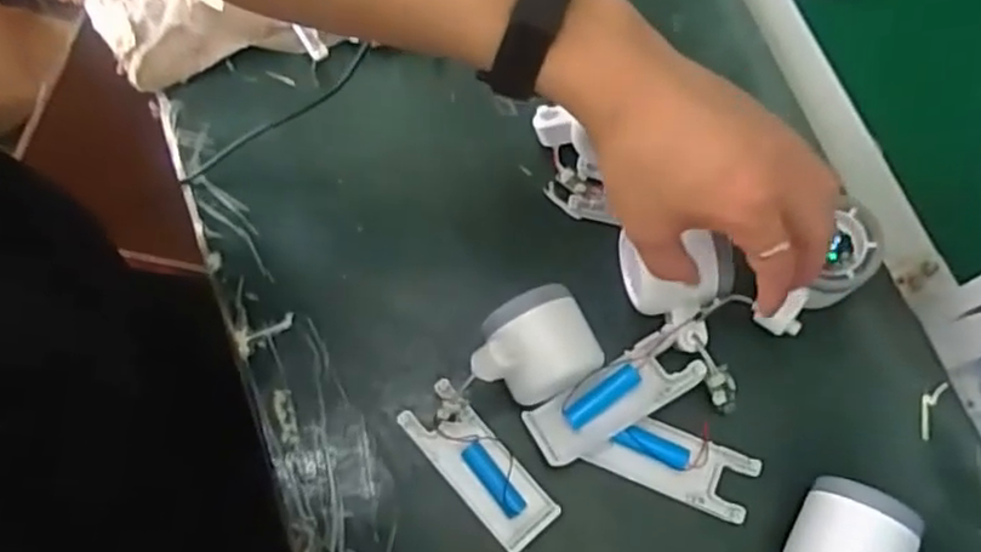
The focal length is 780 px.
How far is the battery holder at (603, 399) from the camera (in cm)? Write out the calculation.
Endpoints: (542, 454), (698, 359)
True span ≈ 10.6 cm
Apparent span = √((698 − 542)² + (454 − 359)²) = 183 px
Distance = focal length × true span ÷ apparent span = 780 × 10.6 ÷ 183 = 45.2 cm
